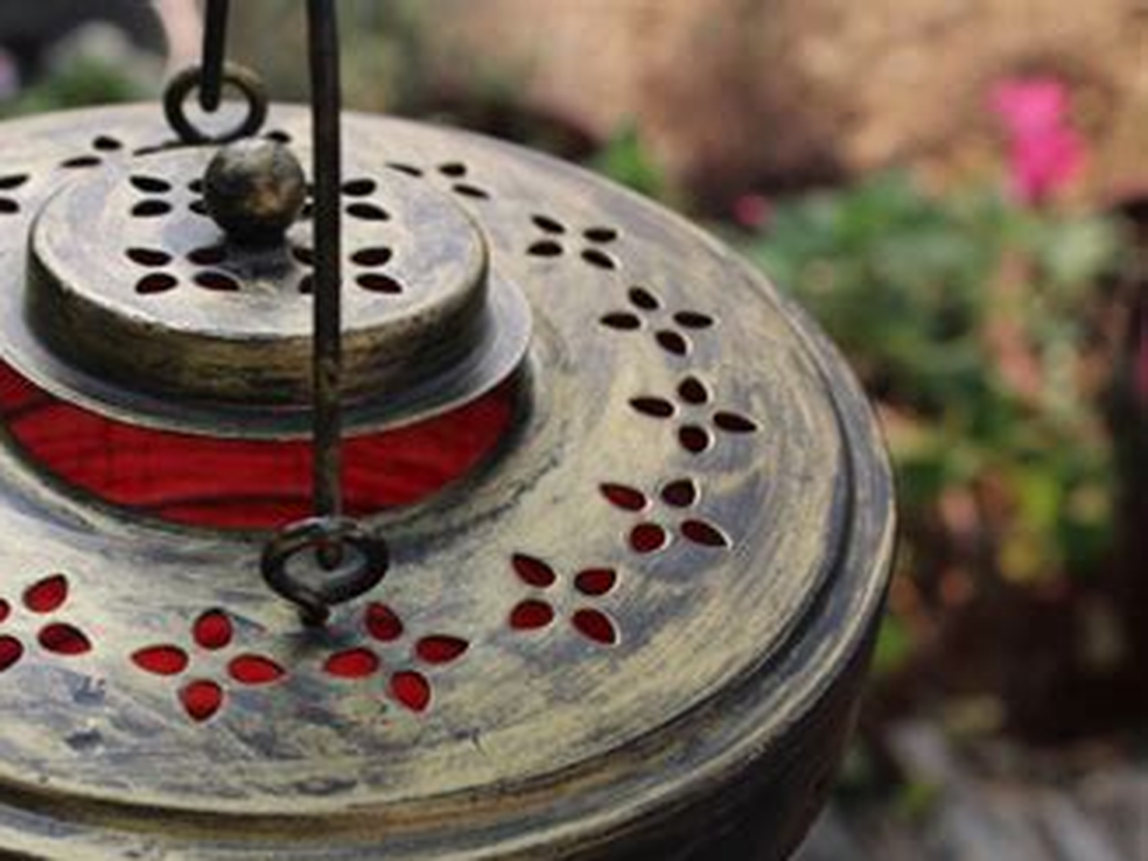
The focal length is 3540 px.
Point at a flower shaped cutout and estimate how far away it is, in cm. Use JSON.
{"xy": [208, 666], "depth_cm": 52.3}
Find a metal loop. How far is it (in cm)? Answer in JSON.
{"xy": [334, 558], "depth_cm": 52.5}
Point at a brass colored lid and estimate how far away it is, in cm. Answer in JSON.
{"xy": [316, 761], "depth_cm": 50.8}
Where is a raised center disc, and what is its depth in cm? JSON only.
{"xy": [246, 302], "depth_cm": 54.4}
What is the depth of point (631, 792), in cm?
51.3
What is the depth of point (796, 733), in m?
0.53
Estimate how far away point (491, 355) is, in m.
0.56
